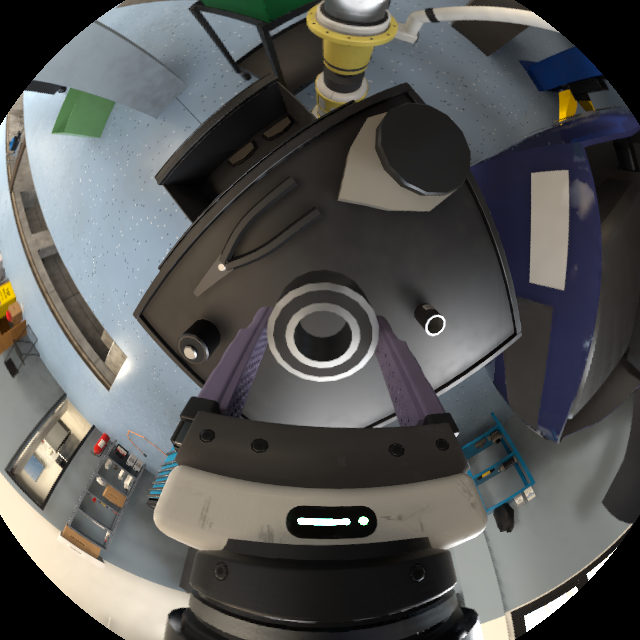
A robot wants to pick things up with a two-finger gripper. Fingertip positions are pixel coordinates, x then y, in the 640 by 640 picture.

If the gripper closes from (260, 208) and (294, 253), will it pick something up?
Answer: No

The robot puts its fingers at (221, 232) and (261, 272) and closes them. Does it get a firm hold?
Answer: Yes

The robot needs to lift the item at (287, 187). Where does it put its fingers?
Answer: [[227, 224], [264, 270]]

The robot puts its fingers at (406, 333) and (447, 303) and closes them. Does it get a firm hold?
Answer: Yes

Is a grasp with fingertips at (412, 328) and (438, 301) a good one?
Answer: Yes

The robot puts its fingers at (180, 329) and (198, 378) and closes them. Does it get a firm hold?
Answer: No

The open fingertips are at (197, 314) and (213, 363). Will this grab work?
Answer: Yes

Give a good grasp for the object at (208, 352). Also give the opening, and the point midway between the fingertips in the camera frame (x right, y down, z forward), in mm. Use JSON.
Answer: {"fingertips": [[182, 322], [219, 357]], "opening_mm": 68, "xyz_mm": [-159, 28, 272]}

